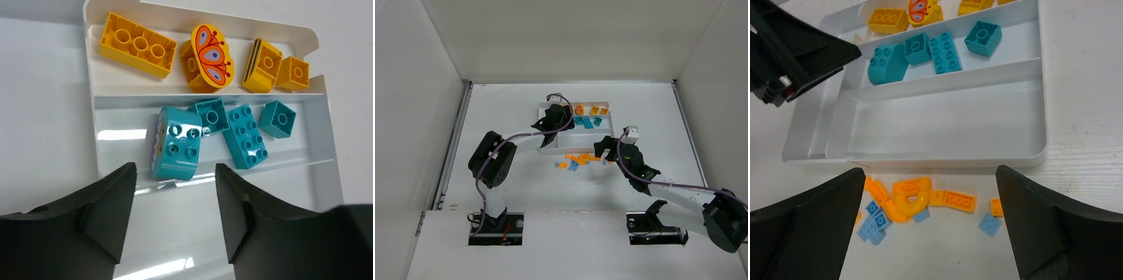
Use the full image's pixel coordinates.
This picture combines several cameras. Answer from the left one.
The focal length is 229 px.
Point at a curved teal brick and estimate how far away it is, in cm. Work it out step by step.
Location: (178, 143)
Endpoints: (172, 178), (181, 109)
Apparent size = √((181 − 172)² + (178 − 109)²) = 70 px
Actual size ≈ 5.9 cm
Depth = focal length × actual size / apparent size = 229 × 5.9 / 70 = 19.3 cm
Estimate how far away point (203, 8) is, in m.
0.256
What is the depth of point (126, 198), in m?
0.123
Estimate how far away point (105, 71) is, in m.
0.205
